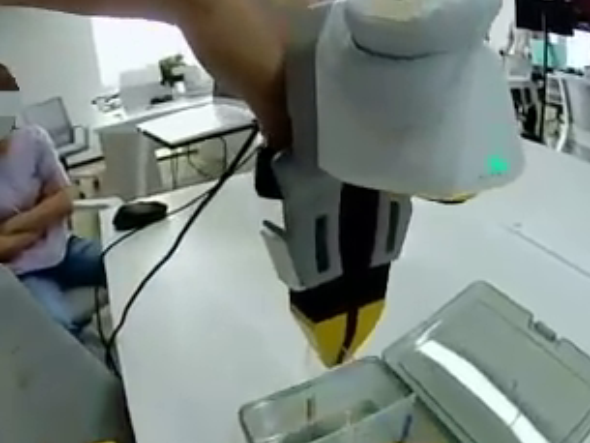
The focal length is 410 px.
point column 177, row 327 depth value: 41.7 cm
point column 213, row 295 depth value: 47.4 cm
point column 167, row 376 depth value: 35.0 cm
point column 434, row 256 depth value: 52.9 cm
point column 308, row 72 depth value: 13.5 cm
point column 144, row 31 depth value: 354.2 cm
